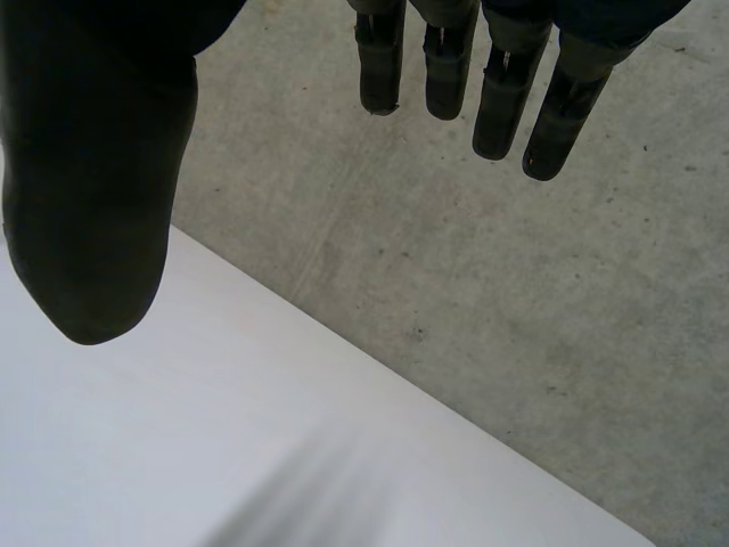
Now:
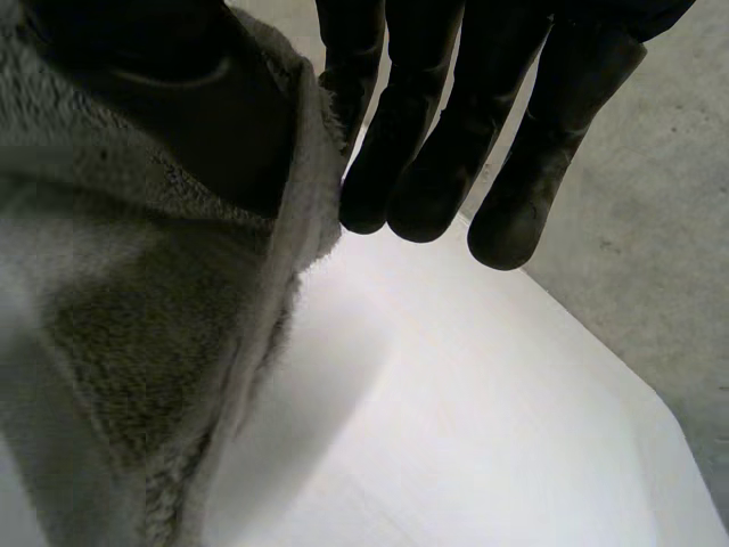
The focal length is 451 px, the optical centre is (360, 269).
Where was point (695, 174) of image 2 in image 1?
[610, 313]
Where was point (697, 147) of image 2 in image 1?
[603, 288]
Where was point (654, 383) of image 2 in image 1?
[645, 530]
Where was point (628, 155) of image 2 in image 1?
[545, 303]
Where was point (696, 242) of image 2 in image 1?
[633, 375]
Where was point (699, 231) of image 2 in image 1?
[633, 365]
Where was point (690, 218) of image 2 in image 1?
[620, 353]
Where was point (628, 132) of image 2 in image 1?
[539, 283]
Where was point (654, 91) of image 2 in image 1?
[550, 246]
